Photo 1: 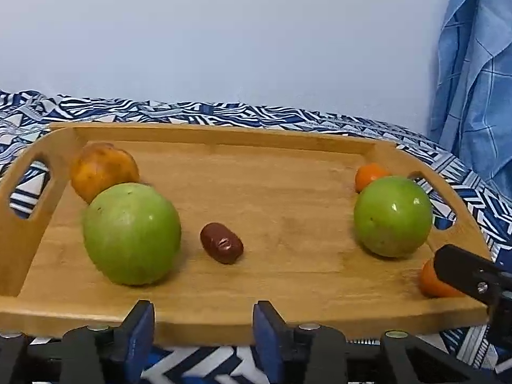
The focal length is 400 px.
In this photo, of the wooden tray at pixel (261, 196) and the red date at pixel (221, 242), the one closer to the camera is the red date.
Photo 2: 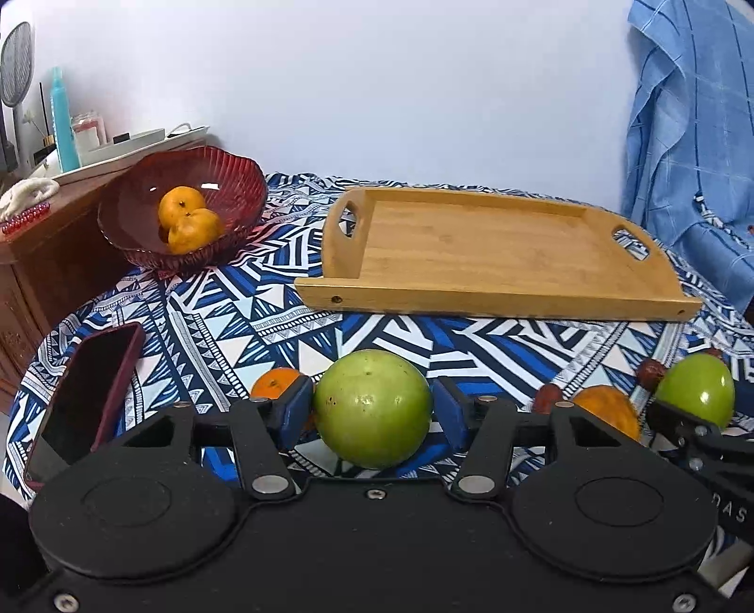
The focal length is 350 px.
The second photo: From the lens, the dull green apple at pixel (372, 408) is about 13.1 cm away.
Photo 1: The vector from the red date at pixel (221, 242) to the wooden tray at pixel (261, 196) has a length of 9.3 cm.
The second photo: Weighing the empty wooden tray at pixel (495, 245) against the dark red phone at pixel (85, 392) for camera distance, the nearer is the dark red phone.
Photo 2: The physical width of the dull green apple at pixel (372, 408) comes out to 5.1 cm.
